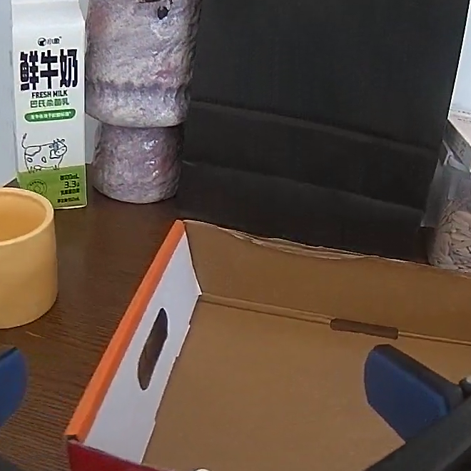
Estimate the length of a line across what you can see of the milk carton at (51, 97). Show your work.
Real size ≈ 7.0 cm
Edges: (14, 97), (84, 97)
Apparent size = 84 − 14 = 70 px
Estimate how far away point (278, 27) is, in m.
0.48
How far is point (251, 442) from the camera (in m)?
0.31
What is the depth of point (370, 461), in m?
0.30
